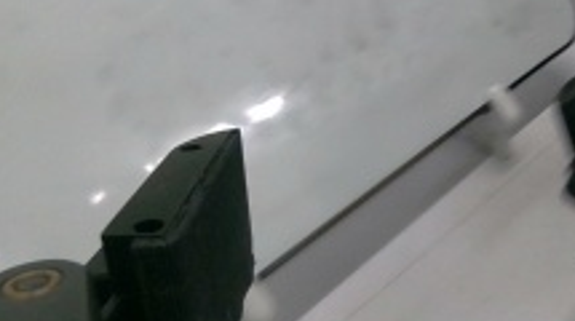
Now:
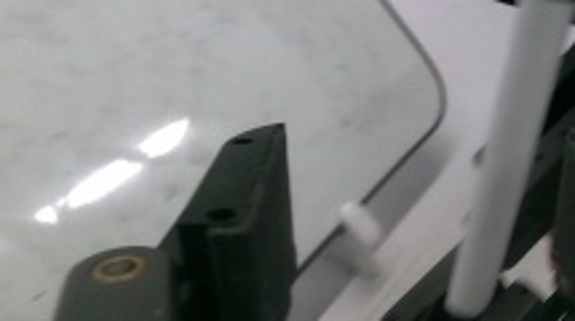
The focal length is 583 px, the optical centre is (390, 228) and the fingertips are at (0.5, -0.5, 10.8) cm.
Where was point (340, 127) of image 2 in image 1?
[493, 24]
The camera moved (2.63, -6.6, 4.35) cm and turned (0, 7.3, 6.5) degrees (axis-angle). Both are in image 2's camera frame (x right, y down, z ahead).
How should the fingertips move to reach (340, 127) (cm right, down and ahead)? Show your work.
Match in image 1: (493, 24)
Lens distortion: small
Corrected for the turn = (493, 24) rotated by (0, -7.3, -6.5) degrees = (395, 20)
Parallax in y = 20 - 127 = -107 px
Pixels from centre = 20 - 228 = -208 px
Depth = (focal length * move down - pixels from centre * move ahead) / parallax = (583 * (-6.6) - (-208) * 4.35) / (-107) = (-3847.8 - (-904.8)) / (-107) = -2943 / (-107) = 27.5 cm
Right of the camera = (x - centre x) * depth / focal length = (340 - 390) * 27.5 / 583 = -2.4 cm
Down from the camera = (y - centre y) * depth / focal length = (127 - 228) * 27.5 / 583 = -4.8 cm
Offset = (right, down, depth) - fingertips = (-2.4, -4.8, 27.5) - (0.5, -0.5, 10.8) = (-2.9, -4.3, 16.7) cm
Would closing now pinch that exact spot? no
